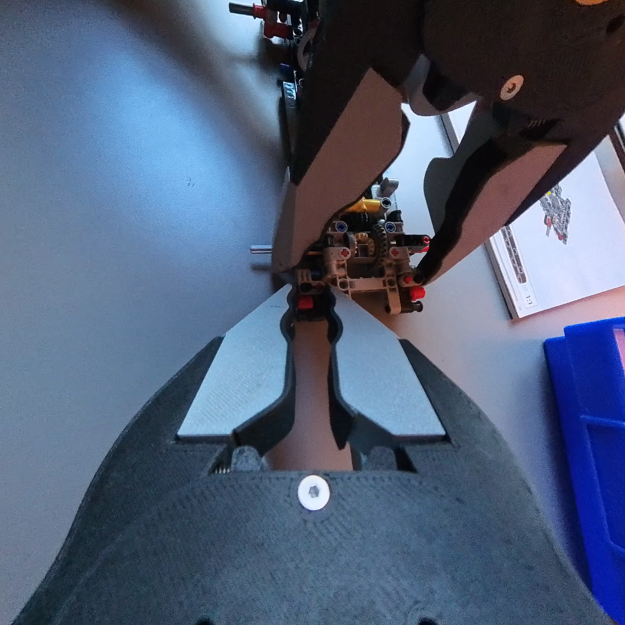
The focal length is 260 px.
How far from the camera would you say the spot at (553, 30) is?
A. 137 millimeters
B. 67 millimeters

B

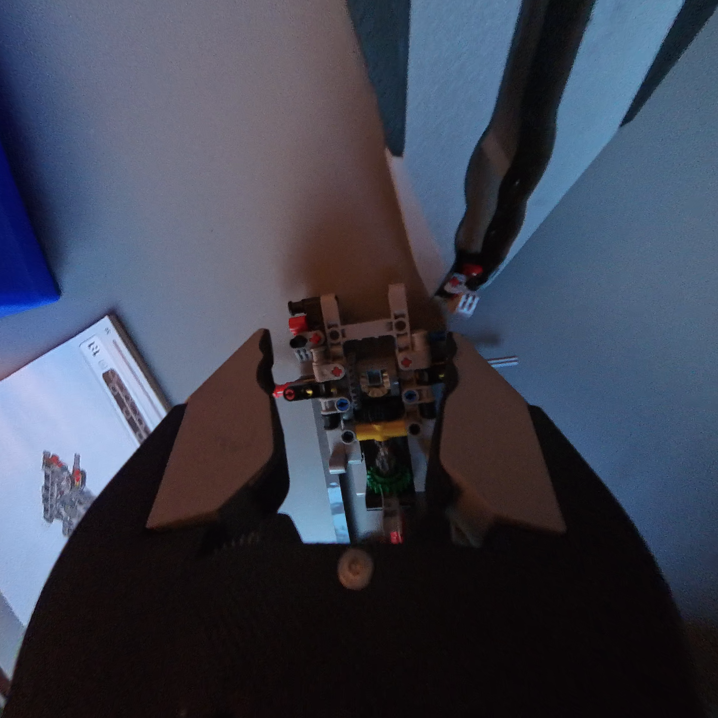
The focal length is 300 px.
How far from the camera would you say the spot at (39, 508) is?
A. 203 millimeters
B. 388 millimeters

A

